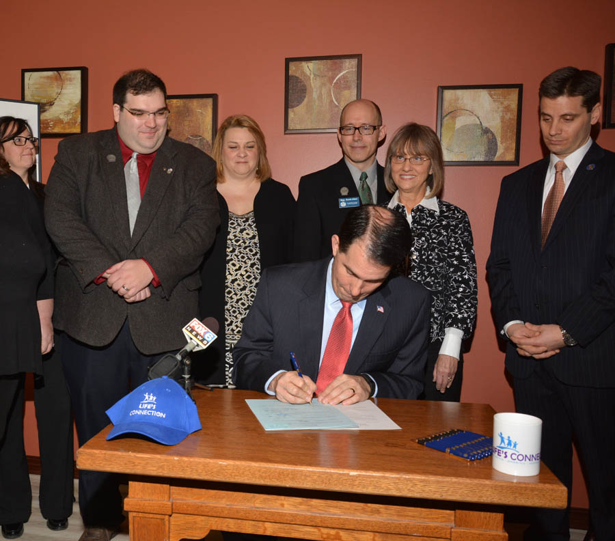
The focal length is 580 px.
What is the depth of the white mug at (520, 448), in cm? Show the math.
Opposite edges: (516, 412), (516, 476)
Real size across the line of sight ≈ 14.3 cm
Size in the image = 476 - 412 = 64 px
Distance from the camera = focal length · real size / size in the image = 580 · 14.3 / 64 = 129.6 cm
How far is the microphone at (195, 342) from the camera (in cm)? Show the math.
Opposite edges: (148, 379), (215, 319)
Real size across the line of sight ≈ 23.8 cm
Size in the image = √((215 - 148)² + (379 - 319)²) = 90 px
Distance from the camera = focal length · real size / size in the image = 580 · 23.8 / 90 = 153.4 cm
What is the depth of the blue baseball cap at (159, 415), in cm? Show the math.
Opposite edges: (106, 411), (197, 410)
Real size across the line of sight ≈ 22.9 cm
Size in the image = √((197 - 106)² + (411 - 410)²) = 91 px
Distance from the camera = focal length · real size / size in the image = 580 · 22.9 / 91 = 146.0 cm
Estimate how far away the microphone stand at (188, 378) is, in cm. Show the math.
Opposite edges: (188, 355), (190, 398)
Real size across the line of sight ≈ 12.1 cm
Size in the image = √((190 - 188)² + (398 - 355)²) = 43 px
Distance from the camera = focal length · real size / size in the image = 580 · 12.1 / 43 = 163.2 cm
